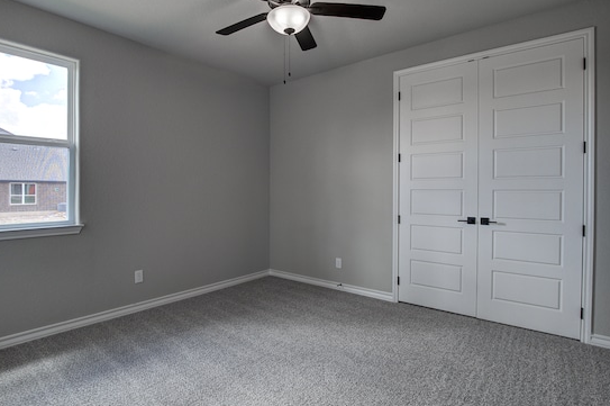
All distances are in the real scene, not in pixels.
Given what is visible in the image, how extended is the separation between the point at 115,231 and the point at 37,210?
0.67 m

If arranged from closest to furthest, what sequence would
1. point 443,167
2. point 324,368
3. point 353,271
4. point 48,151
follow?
1. point 324,368
2. point 48,151
3. point 443,167
4. point 353,271

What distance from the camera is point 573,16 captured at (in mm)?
2901

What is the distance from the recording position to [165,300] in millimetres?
3813

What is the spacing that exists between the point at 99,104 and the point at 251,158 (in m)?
2.04

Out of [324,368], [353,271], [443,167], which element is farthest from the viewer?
[353,271]

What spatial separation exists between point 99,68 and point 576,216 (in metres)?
4.48

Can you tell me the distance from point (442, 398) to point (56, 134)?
3644 mm

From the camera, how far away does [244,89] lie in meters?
4.66

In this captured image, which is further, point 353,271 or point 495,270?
point 353,271

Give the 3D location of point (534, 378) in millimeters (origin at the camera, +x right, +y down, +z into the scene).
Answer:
(1524, 1165, 2397)

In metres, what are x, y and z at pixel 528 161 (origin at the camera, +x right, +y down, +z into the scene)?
(1.99, -0.38, 3.13)

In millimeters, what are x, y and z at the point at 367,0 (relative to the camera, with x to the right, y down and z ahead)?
(508, -1652, 2751)

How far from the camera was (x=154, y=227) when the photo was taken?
3.71 m

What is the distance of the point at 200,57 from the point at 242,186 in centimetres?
170

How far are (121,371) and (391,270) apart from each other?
2.82 metres

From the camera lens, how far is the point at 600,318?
2.88 meters

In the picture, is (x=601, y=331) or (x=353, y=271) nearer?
(x=601, y=331)

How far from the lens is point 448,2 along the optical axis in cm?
282

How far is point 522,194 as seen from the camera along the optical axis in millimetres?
3171

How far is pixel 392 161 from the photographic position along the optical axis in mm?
3948

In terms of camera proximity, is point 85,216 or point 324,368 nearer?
point 324,368

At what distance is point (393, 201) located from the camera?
13.0 feet
